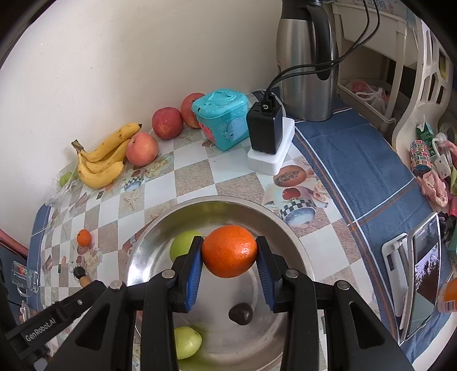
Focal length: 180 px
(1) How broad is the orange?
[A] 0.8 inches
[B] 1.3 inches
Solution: B
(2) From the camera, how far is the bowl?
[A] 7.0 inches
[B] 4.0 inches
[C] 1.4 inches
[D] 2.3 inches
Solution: A
